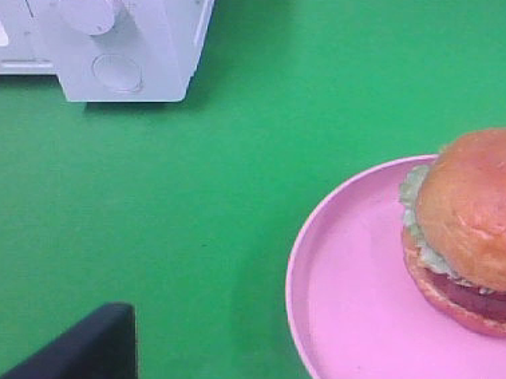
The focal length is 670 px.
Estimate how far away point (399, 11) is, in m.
0.625
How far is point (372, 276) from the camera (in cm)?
42.0
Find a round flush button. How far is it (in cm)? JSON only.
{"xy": [117, 71], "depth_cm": 49.7}
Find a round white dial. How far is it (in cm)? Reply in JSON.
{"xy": [90, 7], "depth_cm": 44.0}
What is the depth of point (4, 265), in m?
0.435
